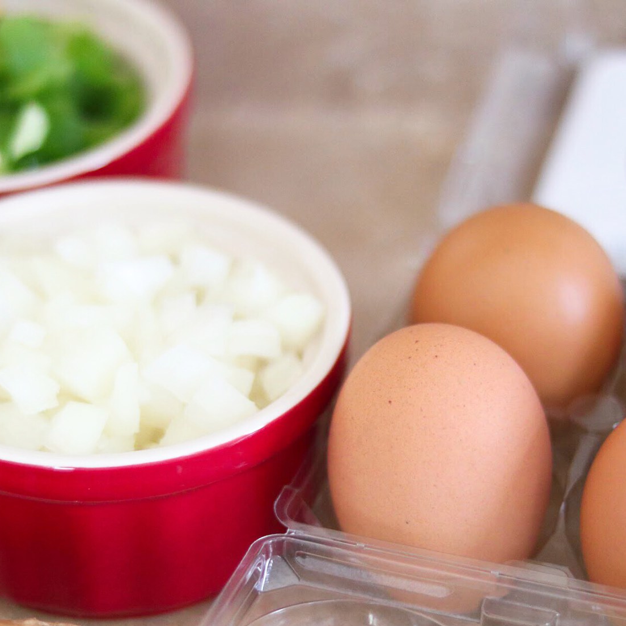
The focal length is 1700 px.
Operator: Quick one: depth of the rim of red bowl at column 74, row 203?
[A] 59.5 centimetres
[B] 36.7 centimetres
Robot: [B]
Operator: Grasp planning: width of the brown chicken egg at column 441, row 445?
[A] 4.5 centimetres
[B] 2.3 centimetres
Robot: [A]
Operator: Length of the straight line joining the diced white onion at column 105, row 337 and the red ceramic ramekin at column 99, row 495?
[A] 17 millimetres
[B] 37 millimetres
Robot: [B]
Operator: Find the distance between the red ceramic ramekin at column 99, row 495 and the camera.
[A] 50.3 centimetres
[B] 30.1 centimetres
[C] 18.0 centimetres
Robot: [B]
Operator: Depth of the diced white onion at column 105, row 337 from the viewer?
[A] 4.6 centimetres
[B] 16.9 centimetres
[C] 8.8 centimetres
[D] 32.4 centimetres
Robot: [D]
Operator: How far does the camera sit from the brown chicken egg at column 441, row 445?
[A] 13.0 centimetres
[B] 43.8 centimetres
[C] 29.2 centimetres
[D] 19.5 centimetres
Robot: [C]
